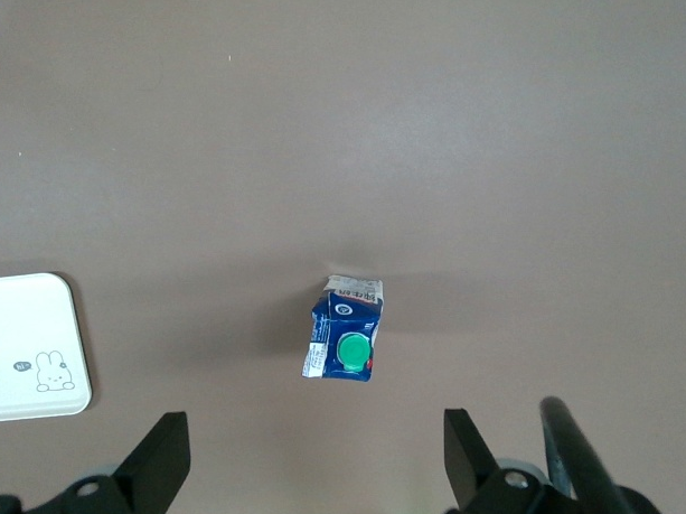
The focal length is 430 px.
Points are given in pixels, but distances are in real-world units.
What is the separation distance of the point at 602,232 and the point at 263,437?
22.68 inches

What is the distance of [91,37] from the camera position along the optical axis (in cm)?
58.3

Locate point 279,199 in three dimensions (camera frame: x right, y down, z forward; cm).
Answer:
(-8.9, -7.9, 60.5)

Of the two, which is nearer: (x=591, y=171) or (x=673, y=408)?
(x=591, y=171)

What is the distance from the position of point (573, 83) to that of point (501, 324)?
0.337 m

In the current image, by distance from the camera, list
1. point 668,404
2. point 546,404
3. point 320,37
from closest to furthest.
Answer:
point 546,404 → point 320,37 → point 668,404

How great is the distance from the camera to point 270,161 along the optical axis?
0.597 m

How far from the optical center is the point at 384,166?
0.591 meters

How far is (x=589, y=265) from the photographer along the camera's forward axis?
1.966 feet

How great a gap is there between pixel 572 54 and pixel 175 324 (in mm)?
662

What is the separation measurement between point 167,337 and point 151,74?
372 mm

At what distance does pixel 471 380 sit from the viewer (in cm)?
63.2

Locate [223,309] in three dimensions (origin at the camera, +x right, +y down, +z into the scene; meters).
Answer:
(-0.175, 0.077, 0.632)

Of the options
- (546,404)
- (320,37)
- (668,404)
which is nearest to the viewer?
(546,404)

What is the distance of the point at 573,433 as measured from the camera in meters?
0.139

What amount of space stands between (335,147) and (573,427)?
1.642 ft

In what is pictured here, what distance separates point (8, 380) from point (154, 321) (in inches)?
9.95

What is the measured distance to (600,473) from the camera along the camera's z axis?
0.110 metres

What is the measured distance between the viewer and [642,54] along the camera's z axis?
55.5cm

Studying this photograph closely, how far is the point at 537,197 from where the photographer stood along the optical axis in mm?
588

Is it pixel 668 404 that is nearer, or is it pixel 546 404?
pixel 546 404

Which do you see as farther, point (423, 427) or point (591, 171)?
point (423, 427)

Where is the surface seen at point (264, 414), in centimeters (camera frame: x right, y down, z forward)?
(-11.9, 24.0, 65.5)
